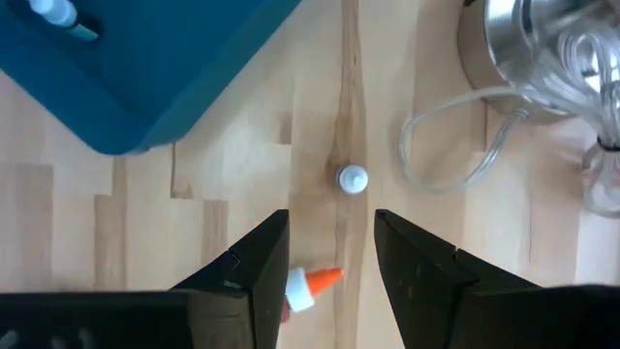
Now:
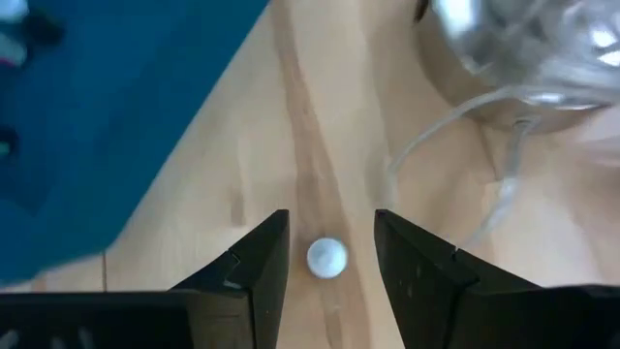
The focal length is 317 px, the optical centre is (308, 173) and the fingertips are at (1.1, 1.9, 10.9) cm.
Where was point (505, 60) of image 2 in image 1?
[522, 62]
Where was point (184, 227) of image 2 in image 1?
[241, 135]
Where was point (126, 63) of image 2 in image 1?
out of view
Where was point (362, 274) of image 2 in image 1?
[369, 199]
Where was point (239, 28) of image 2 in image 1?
out of view
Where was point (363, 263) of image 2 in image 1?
[372, 191]
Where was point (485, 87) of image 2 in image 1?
[500, 79]
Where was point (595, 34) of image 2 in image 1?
[593, 60]
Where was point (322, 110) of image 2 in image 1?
[366, 64]
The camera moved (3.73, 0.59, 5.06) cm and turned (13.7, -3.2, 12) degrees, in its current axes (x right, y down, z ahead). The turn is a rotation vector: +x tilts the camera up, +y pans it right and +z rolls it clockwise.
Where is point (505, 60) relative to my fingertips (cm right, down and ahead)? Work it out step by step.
In image 1: (522, 62)
Lens distortion: small
With the camera's turn undone = (522, 62) rotated by (-13.7, 3.2, -12) degrees = (513, 97)
Parallax in y = 97 − 60 = 37 px
Pixels from centre = 97 − 173 = -76 px
Depth = (focal length × move down − pixels from centre × move ahead) ÷ parallax = (317 × 0.59 − (-76) × 5.06) ÷ 37 = (187.03 − (-384.56)) ÷ 37 = 571.59 ÷ 37 = 15.4 cm
Right of the camera ≈ 9.7 cm
Down from the camera ≈ -5.6 cm
Offset = (right, down, depth) − fingertips = (9.7, -5.6, 15.4) − (1.1, 1.9, 10.9) = (8.6, -7.5, 4.5) cm
Between the fingers? no
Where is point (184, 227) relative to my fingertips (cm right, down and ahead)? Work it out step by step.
In image 1: (241, 135)
Lens distortion: small
With the camera's turn undone = (241, 135) rotated by (-13.7, 3.2, -12) degrees = (261, 224)
Parallax in x = 261 − 184 = 77 px
Pixels from centre = 261 − 308 = -47 px
Depth = (focal length × move right − pixels from centre × move ahead) ÷ parallax = (317 × 3.73 − (-47) × 5.06) ÷ 77 = (1182.41 − (-237.82)) ÷ 77 = 1420.23 ÷ 77 = 18.4 cm
Right of the camera = (x − centre x) × depth ÷ focal length = (184 − 308) × 18.4 ÷ 317 = -7.2 cm
Down from the camera = (y − centre y) × depth ÷ focal length = (227 − 173) × 18.4 ÷ 317 = 3.1 cm
Offset = (right, down, depth) − fingertips = (-7.2, 3.1, 18.4) − (1.1, 1.9, 10.9) = (-8.3, 1.2, 7.5) cm
Between the fingers? no
